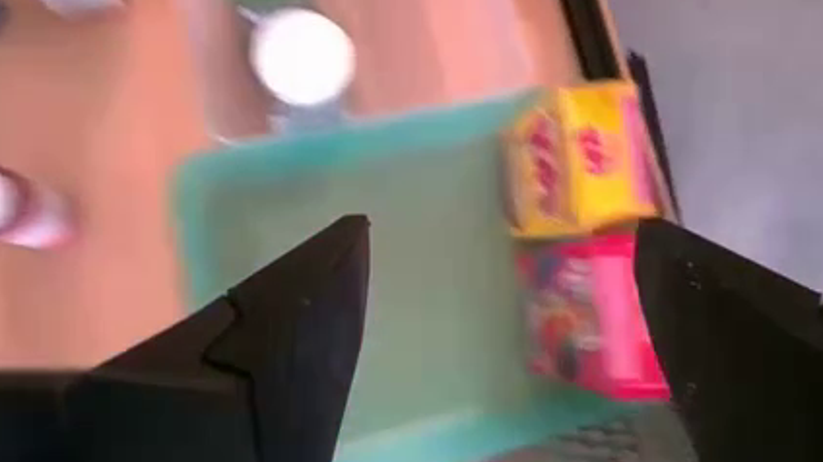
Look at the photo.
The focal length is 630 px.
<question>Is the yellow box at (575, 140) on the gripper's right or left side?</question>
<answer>right</answer>
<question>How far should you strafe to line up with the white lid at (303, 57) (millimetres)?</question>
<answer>81 millimetres left</answer>
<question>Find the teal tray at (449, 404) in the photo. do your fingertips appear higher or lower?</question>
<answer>higher</answer>
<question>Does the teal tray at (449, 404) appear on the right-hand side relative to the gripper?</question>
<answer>no</answer>
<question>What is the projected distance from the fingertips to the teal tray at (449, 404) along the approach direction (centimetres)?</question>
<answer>20.8 centimetres</answer>
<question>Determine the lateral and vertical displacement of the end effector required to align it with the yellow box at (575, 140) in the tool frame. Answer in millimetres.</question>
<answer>50 millimetres right, 54 millimetres down</answer>
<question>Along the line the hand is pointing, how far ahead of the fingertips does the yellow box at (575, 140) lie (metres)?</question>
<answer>0.193 metres</answer>
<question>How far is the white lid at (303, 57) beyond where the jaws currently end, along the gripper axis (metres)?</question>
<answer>0.202 metres</answer>
